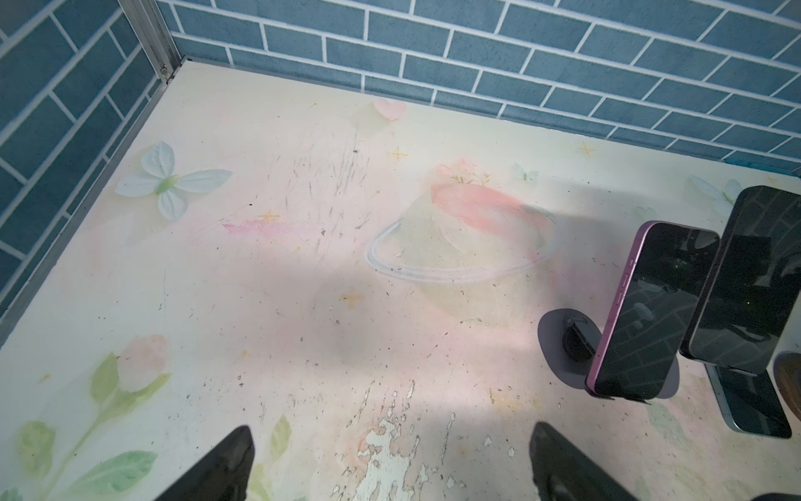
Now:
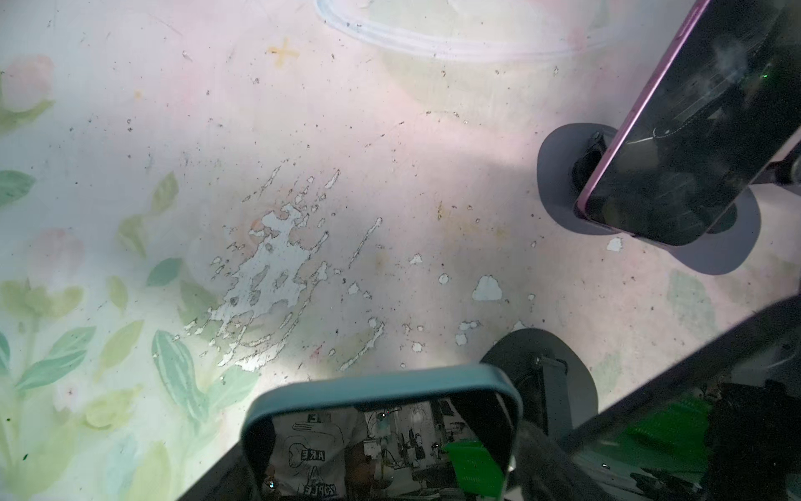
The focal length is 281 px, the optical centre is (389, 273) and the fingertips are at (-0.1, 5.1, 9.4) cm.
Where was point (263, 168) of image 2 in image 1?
[356, 392]
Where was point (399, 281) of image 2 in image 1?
[482, 464]
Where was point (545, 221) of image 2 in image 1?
[559, 385]
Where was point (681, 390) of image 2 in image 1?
out of view
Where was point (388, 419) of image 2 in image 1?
out of view
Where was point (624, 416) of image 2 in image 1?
out of view
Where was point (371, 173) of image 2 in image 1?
[436, 377]
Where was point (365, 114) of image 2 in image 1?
[420, 332]
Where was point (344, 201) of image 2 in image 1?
[424, 405]
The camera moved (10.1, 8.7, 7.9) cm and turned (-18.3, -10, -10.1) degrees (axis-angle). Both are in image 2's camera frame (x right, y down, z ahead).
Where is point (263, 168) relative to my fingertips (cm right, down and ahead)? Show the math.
Match in image 1: (356, 392)
Lens distortion: small
Without the rotation = (356, 392) rotated by (18.3, 10, 10.1) degrees = (395, 293)
Disparity in x = 395 - 263 = 132 px
Pixels from centre = 395 - 389 = 6 px
Depth = (focal length × move right - pixels from centre × move ahead) / disparity = (281 × 10.1 - 6 × 7.9) / 132 = (2838.1 - 47.4) / 132 = 2790.7 / 132 = 21.1 cm
Right of the camera ≈ -9.5 cm
Down from the camera ≈ -7.4 cm
Offset = (right, down, depth) - fingertips = (-9.5, -7.4, 21.1) - (-0.1, 5.1, 9.4) = (-9.4, -12.5, 11.7) cm
Between the fingers? no
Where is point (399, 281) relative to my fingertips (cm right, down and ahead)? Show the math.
Match in image 1: (482, 464)
Lens distortion: small
Without the rotation = (482, 464) rotated by (18.3, 10, 10.1) degrees = (496, 376)
Disparity in x = 496 - 399 = 97 px
Pixels from centre = 496 - 389 = 107 px
Depth = (focal length × move right - pixels from centre × move ahead) / disparity = (281 × 10.1 - 107 × 7.9) / 97 = (2838.1 - 845.3) / 97 = 1992.8 / 97 = 20.5 cm
Right of the camera = (x - centre x) × depth / focal length = (399 - 389) × 20.5 / 281 = 0.7 cm
Down from the camera = (y - centre y) × depth / focal length = (281 - 273) × 20.5 / 281 = 0.6 cm
Offset = (right, down, depth) - fingertips = (0.7, 0.6, 20.5) - (-0.1, 5.1, 9.4) = (0.8, -4.5, 11.1) cm
Between the fingers? no
